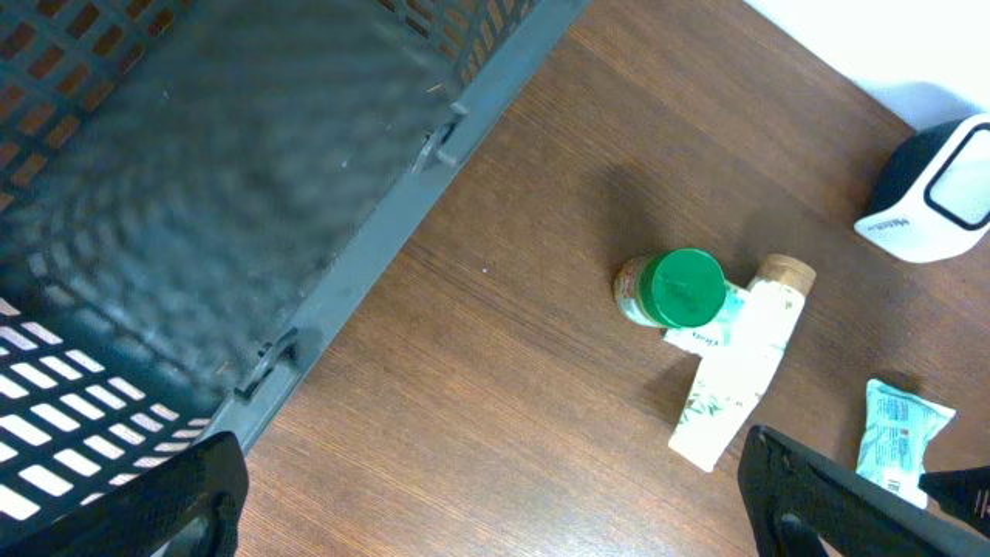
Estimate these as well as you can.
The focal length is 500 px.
how far away is the teal plastic packet at (905, 418) from the camera in this shot
Use cm. Number only.
Answer:
51.1
Can the hand, opened 4.4 cm, get around the jar at (669, 288)?
Answer:
Nope
Estimate the camera's range to the jar at (669, 288). Use cm. Number only.
Answer:
40.5
